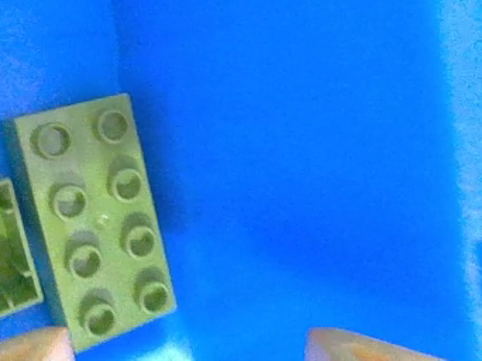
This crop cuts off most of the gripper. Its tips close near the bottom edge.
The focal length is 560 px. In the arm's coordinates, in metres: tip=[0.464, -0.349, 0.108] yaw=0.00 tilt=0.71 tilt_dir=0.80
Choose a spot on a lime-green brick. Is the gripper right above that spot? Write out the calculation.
Lime-green brick: pixel (76, 153)
Going straight down, the gripper lands at: (70, 292)
Gap right in the image ~ 0.001 m
Gap up in the image ~ 0.036 m
Image right, in the arm's axes = (cos(yaw), sin(yaw)) = (cos(0.00), sin(0.00)) = (1.000, 0.000)
Image up, in the arm's axes = (-sin(yaw), cos(yaw)) = (0.000, 1.000)
Move = gap right * image right + gap up * image up = 0.001 * (1.000, 0.000) + 0.036 * (0.000, 1.000) = (0.001, 0.036) m
Goal = tip + move = (0.464, -0.349) + (0.001, 0.036) = (0.465, -0.313) m
Length of the move = sqrt(0.001**2 + 0.036**2) = 0.036 m
Lined up (within 0.02 m)? 0.036 >= 0.02, so no
